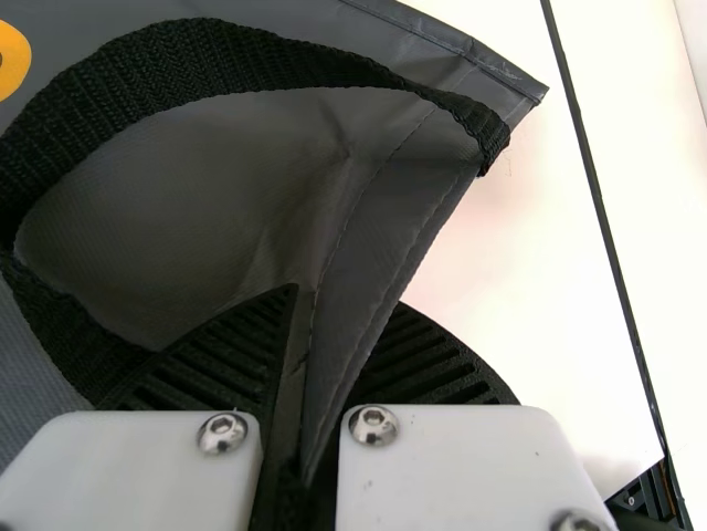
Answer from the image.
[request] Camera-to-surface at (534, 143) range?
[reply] Around 451 mm
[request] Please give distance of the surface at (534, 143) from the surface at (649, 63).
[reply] Around 291 mm
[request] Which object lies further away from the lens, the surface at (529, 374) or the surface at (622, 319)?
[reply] The surface at (622, 319)
